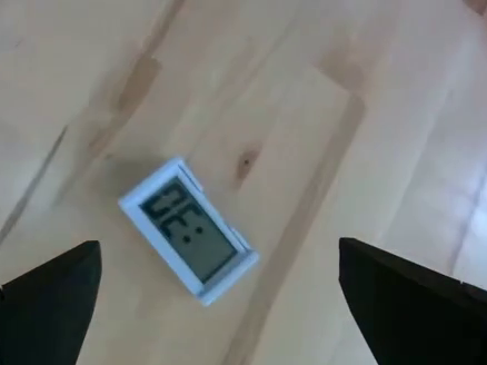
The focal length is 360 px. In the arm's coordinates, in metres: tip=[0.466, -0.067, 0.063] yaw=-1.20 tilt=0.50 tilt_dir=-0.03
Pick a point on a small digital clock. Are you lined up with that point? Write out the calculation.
Small digital clock: pixel (204, 249)
Where the gripper would land: (189, 249)
Gap right in the image: about 0.006 m
Gap up in the image: about 0.000 m
Image right, in the arm's axes = (cos(yaw), sin(yaw)) = (cos(-1.20), sin(-1.20)) = (0.362, -0.932)
Image up, in the arm's axes = (-sin(yaw), cos(yaw)) = (0.932, 0.362)
Move = gap right * image right + gap up * image up = 0.006 * (0.362, -0.932) + 0.000 * (0.932, 0.362) = (0.002, -0.006) m
New position = tip + move = (0.466, -0.067) + (0.002, -0.006) = (0.468, -0.073) m
Distance to move = sqrt(0.002^2 + (-0.006)^2) = 0.006 m
Lined up (within 0.02 m)? 0.006 < 0.02, so yes
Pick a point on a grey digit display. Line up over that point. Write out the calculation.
Grey digit display: pixel (187, 227)
Where the gripper would land: (189, 249)
Gap right in the image: about -0.001 m
Gap up in the image: about 0.010 m
Image right, in the arm's axes = (cos(yaw), sin(yaw)) = (cos(-1.20), sin(-1.20)) = (0.362, -0.932)
Image up, in the arm's axes = (-sin(yaw), cos(yaw)) = (0.932, 0.362)
Move = gap right * image right + gap up * image up = -0.001 * (0.362, -0.932) + 0.010 * (0.932, 0.362) = (0.009, 0.005) m
New position = tip + move = (0.466, -0.067) + (0.009, 0.005) = (0.475, -0.062) m
Distance to move = sqrt(0.009^2 + 0.005^2) = 0.010 m
Lined up before moving (within 0.02 m)? 0.010 < 0.02, so yes
